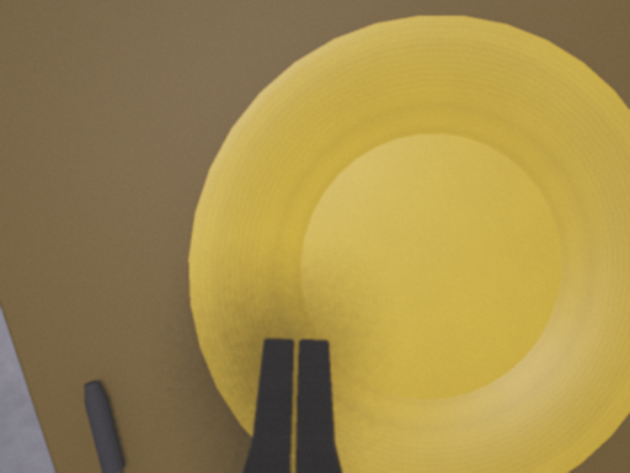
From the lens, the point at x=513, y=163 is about 18.7 cm away.
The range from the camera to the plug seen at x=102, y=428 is 17.6 cm.
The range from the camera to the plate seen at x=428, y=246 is 18.6 cm.
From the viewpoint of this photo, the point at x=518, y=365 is 19.1 cm away.
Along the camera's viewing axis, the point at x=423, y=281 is 18.6 cm out.
